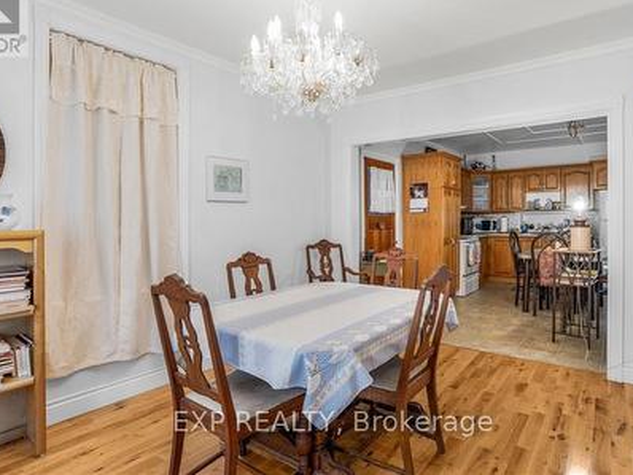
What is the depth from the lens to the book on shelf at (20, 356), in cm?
216.0
